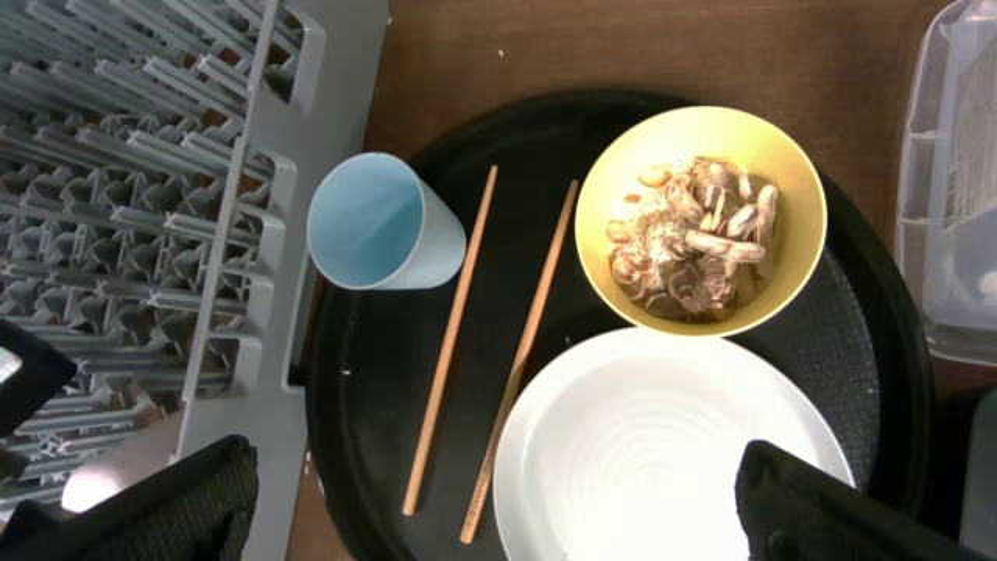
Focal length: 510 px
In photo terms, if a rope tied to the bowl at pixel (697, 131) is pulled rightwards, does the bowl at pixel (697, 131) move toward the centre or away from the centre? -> away from the centre
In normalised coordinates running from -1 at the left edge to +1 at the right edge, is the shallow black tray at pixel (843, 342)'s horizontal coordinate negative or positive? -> positive
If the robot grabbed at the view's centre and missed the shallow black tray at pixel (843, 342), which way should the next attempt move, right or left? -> right
